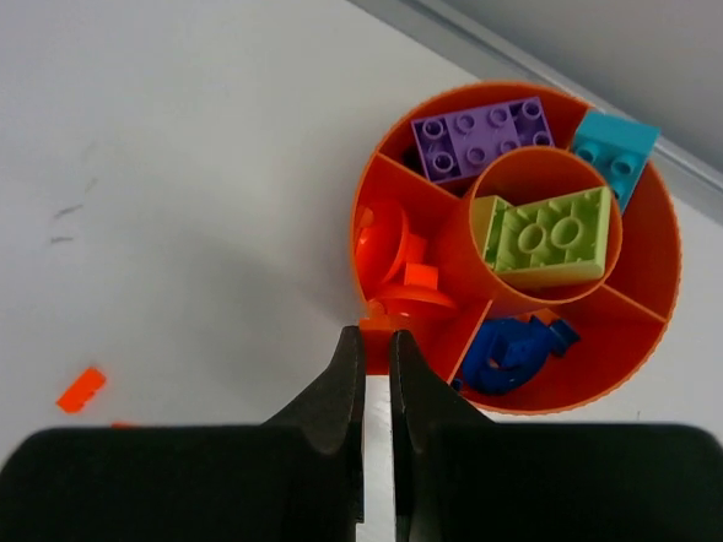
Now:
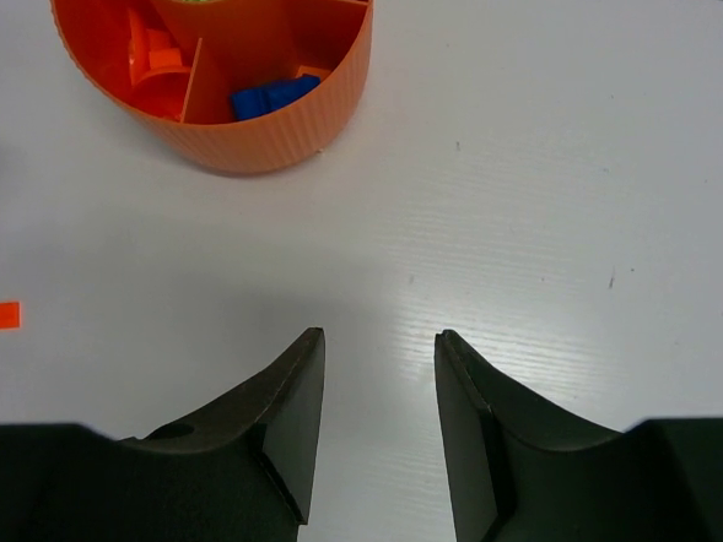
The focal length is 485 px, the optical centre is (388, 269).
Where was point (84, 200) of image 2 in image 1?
[248, 342]
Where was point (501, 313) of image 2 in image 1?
out of view
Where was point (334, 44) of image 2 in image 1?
[586, 312]
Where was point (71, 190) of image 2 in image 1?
[239, 327]
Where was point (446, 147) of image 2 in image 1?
[626, 413]
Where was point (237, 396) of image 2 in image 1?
on the gripper
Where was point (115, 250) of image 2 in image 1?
[262, 409]
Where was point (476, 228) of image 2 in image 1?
hidden
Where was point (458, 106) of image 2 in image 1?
[649, 373]
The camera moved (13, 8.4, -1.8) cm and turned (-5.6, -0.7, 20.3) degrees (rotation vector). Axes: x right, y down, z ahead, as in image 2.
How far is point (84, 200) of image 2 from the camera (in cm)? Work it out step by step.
Match in image 1: (248, 342)
Lens distortion: small
With the camera's turn undone = (248, 342) rotated by (5.6, 0.7, -20.3) degrees = (281, 337)
Shift in x = 281 - 84 = 197 px
Pixels from centre = 281 - 388 = -107 px
Depth = (focal length * move right - pixels from centre * move ahead) / shift = (485 * 13 - (-107) * (-1.8)) / 197 = (6305 - 192.6) / 197 = 6112.4 / 197 = 31.0 cm
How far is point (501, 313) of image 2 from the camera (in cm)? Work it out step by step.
Match in image 1: out of view, so can't triangulate
Estimated depth ≈ 30.7 cm
